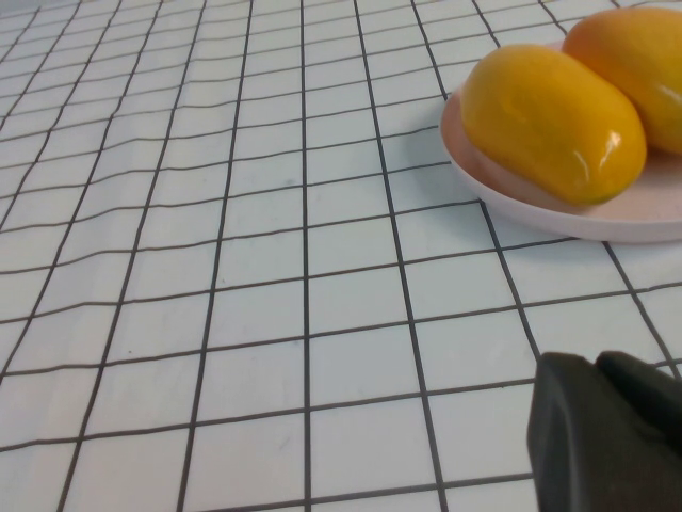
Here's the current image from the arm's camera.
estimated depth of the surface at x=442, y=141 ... 34.8 cm.
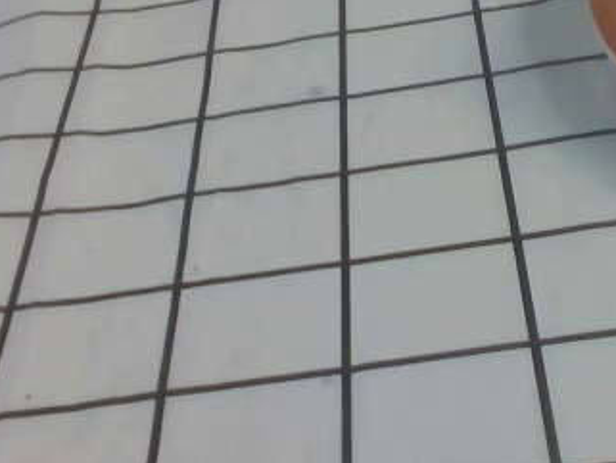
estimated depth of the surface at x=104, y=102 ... 40.2 cm.
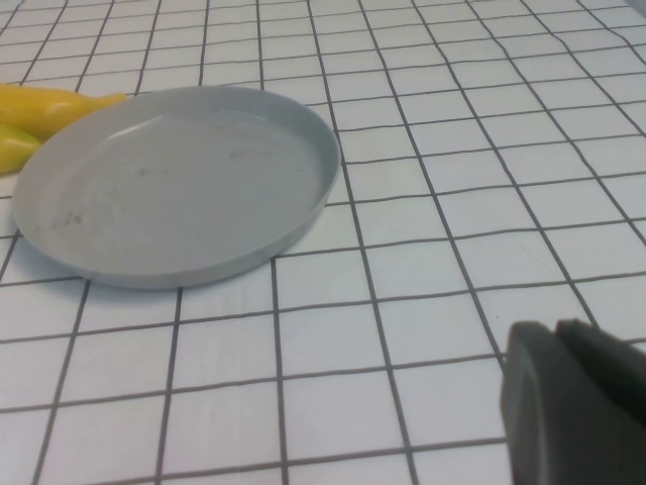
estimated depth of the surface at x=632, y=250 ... 32.3 cm.
